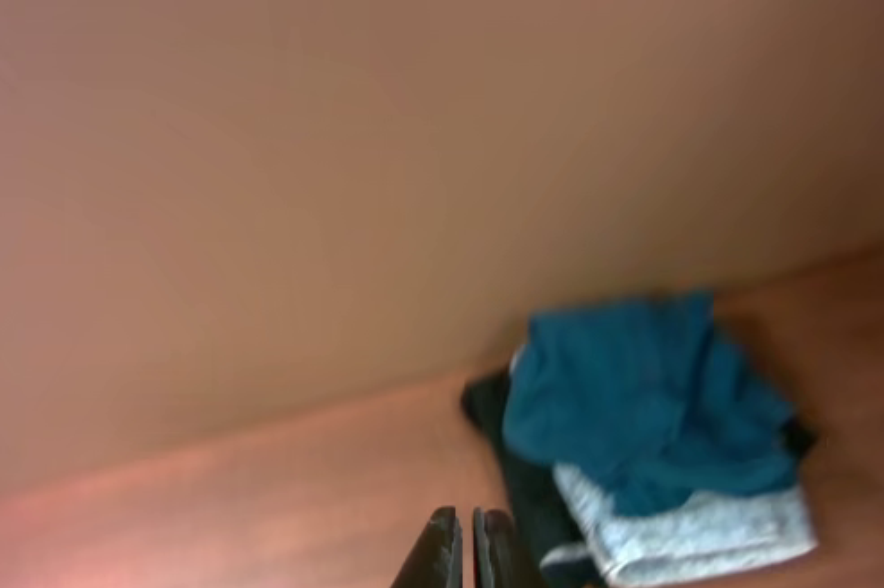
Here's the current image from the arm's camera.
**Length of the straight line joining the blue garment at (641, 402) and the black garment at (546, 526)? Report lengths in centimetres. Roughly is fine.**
15 cm

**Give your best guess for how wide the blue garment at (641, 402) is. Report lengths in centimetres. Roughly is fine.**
26 cm

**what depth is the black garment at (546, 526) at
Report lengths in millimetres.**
555 mm

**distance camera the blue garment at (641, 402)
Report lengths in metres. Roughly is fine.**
0.53 m

